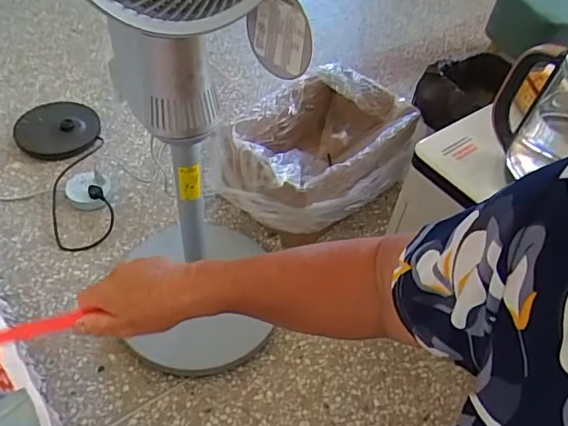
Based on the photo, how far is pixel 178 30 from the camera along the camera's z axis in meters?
0.514

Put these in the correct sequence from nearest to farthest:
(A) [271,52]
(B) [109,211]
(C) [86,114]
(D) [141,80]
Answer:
(A) [271,52] → (D) [141,80] → (B) [109,211] → (C) [86,114]

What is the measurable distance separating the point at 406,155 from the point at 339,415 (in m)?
0.552

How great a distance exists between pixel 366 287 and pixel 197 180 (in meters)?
0.386

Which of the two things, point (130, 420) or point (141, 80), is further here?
point (130, 420)

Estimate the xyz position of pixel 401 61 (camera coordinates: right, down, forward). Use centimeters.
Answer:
(36.0, -46.4, 157.7)

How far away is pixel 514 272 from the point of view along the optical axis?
277 millimetres

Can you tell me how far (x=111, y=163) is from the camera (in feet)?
4.146

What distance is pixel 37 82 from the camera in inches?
57.92

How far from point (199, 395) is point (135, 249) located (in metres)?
0.363

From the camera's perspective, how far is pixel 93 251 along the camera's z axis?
3.647ft

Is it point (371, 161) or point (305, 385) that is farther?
point (371, 161)

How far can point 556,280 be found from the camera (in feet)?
0.827

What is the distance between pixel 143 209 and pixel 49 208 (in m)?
0.209

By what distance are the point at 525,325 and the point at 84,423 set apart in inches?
32.34

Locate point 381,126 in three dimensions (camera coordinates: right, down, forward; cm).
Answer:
(21.9, -19.5, 116.7)

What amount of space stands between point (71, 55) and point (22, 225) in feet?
2.175

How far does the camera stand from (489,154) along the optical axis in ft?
2.669

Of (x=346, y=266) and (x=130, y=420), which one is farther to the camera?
(x=130, y=420)

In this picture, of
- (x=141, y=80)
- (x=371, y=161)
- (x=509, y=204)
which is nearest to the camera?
(x=509, y=204)

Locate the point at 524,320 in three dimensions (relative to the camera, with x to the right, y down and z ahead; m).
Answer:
(0.129, 0.057, 0.276)

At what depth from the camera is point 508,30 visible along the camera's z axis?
140.4 centimetres

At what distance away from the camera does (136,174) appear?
1.247 metres
